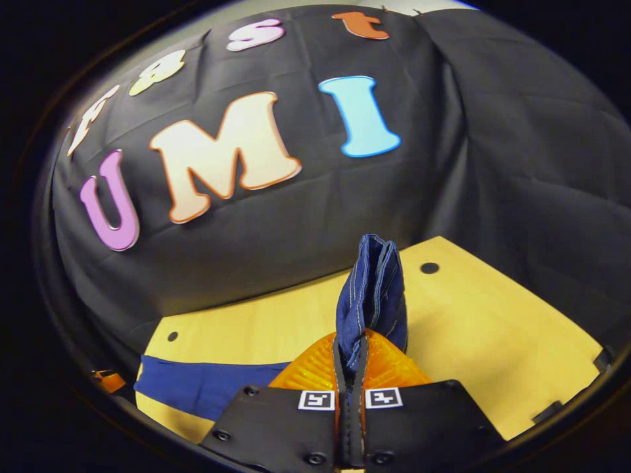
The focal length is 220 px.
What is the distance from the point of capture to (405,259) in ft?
1.887

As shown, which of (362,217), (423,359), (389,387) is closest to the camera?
(389,387)

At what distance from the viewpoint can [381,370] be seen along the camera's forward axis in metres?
0.079

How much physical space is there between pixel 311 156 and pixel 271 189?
131 mm

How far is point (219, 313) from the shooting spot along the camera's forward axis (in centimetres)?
58.9

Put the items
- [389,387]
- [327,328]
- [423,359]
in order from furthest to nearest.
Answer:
[327,328], [423,359], [389,387]

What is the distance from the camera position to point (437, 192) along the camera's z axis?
598 millimetres

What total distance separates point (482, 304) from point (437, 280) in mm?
143

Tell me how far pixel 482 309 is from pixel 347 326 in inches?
14.83

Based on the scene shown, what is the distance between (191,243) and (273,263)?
23.6 cm

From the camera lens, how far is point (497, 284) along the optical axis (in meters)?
0.341

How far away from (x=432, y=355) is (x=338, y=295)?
294 millimetres

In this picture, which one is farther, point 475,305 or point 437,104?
point 437,104

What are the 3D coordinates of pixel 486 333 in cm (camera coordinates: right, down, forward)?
(30.6, 20.6, 25.5)

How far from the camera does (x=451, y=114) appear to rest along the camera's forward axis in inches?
19.65

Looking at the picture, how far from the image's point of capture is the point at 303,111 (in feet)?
1.452

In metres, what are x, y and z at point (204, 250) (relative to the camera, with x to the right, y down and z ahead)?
(-0.302, 0.040, 0.513)

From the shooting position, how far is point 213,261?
1.735 ft

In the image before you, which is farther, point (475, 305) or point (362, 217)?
point (362, 217)

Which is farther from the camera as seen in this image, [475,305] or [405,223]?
[405,223]

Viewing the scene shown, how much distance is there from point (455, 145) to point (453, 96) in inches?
8.83

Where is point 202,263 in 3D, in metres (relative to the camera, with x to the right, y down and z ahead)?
(-0.318, 0.082, 0.527)

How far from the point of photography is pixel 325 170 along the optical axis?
49.3cm
